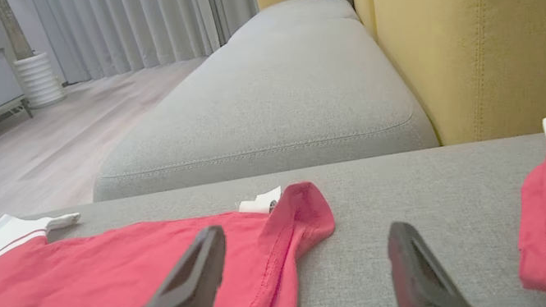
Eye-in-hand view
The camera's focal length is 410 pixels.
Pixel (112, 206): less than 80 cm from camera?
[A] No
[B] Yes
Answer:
B
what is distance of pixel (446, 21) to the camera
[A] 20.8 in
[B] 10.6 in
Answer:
A
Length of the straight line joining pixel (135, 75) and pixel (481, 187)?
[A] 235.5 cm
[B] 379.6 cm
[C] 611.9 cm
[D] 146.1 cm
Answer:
B
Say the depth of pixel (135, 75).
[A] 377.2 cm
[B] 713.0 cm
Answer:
A
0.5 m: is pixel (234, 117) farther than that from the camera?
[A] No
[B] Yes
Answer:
B
